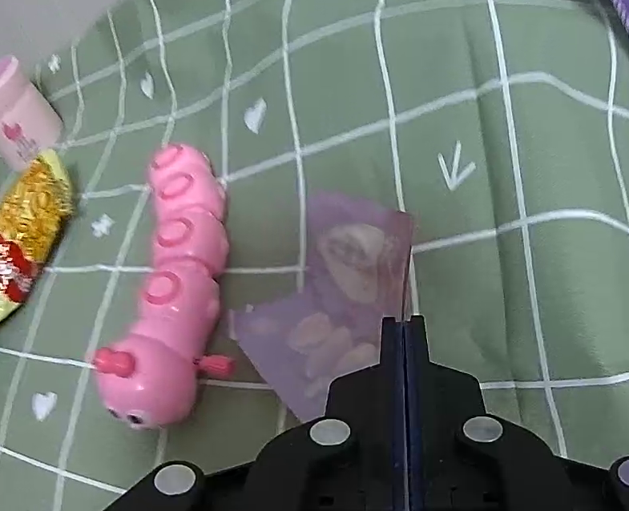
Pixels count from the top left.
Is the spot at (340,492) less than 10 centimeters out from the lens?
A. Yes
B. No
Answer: A. Yes
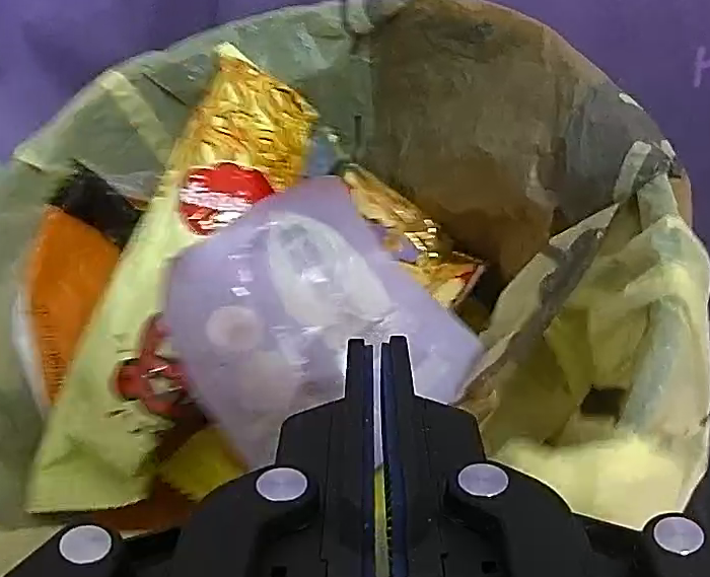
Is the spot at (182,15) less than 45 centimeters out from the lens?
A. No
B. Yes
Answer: B. Yes
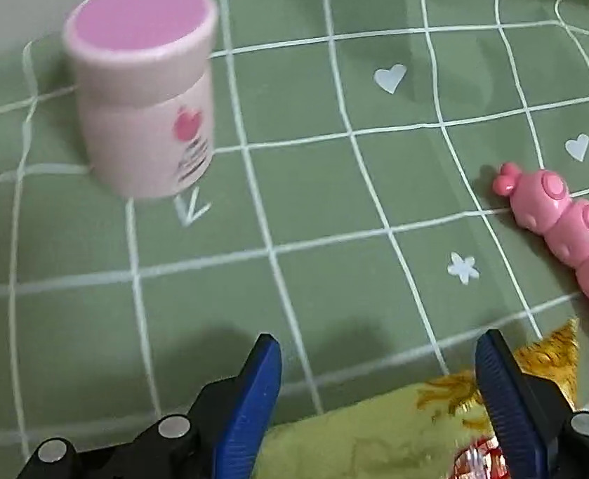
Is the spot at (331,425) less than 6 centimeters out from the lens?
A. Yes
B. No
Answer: B. No
